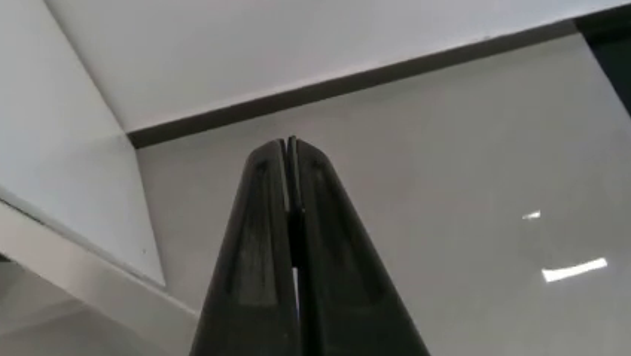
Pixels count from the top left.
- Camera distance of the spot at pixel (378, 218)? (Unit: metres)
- Seen from the camera, the spot at pixel (378, 218) lies at a depth of 0.961 metres.
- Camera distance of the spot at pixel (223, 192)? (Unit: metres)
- Seen from the camera, the spot at pixel (223, 192) lies at a depth of 0.941 metres.
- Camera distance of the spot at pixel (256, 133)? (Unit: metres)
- Seen from the camera, the spot at pixel (256, 133) lies at a depth of 0.972 metres.
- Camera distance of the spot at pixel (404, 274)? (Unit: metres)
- Seen from the camera, the spot at pixel (404, 274) lies at a depth of 0.934 metres.
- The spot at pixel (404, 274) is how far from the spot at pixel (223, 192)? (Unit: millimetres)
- The Euclidean distance from the spot at pixel (223, 192) to the spot at pixel (404, 274) measures 374 millimetres.
